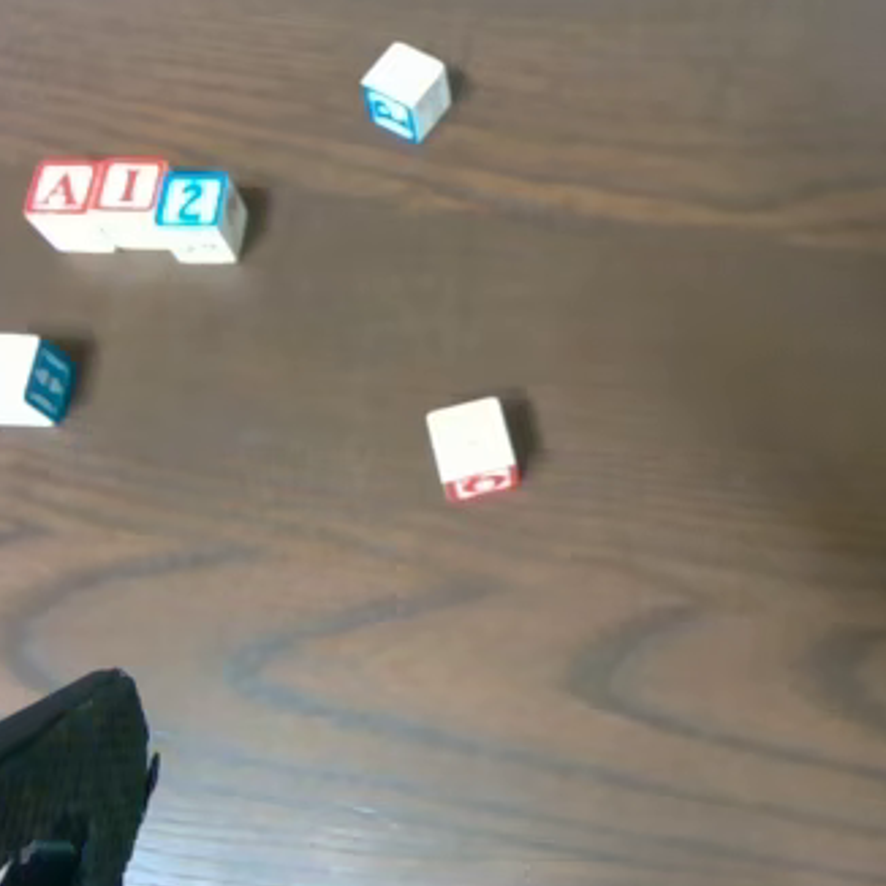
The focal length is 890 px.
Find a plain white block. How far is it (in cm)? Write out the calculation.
Location: (466, 428)
Edges: (462, 406), (484, 493)
Span in pixels = sqrt((484 - 462)^2 + (493 - 406)^2) = 90 px
True span: about 3.7 cm
Distance from the camera = focal length * true span / span in pixels = 890 * 3.7 / 90 = 36.6 cm
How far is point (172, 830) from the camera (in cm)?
32.8
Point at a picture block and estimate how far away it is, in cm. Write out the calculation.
Location: (12, 384)
Edges: (8, 426), (16, 334)
Span in pixels = sqrt((16 - 8)^2 + (426 - 334)^2) = 92 px
True span: about 4.0 cm
Distance from the camera = focal length * true span / span in pixels = 890 * 4.0 / 92 = 38.7 cm
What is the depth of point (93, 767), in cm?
8.9
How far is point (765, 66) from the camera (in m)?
0.463
